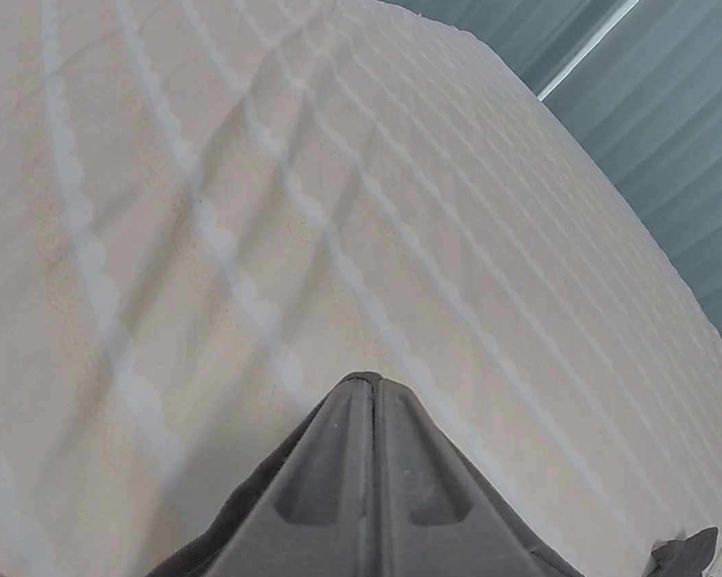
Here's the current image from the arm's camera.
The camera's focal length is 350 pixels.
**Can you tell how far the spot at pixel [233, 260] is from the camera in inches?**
Approximately 8.1 in.

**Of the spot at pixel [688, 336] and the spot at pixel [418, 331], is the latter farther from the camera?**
no

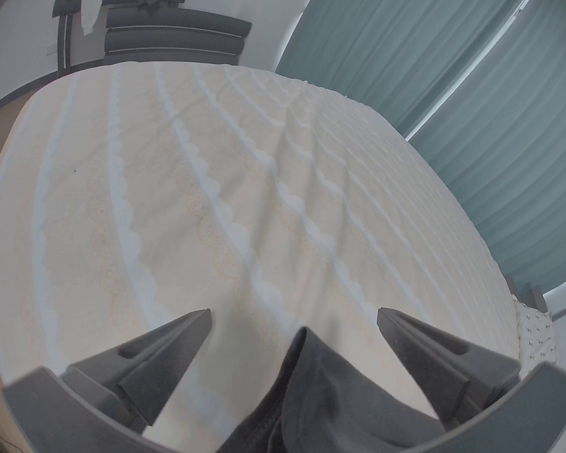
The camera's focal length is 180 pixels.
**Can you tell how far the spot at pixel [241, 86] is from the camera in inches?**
Approximately 12.4 in.

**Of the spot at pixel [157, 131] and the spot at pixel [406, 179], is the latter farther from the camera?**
yes

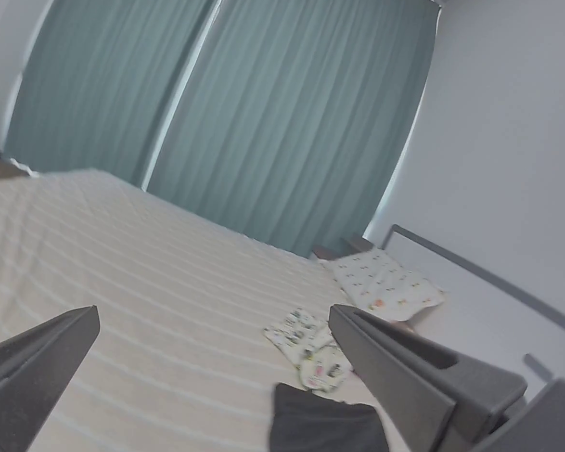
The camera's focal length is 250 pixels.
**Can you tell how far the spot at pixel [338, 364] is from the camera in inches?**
Approximately 26.1 in.

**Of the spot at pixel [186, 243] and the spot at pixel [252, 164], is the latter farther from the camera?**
yes

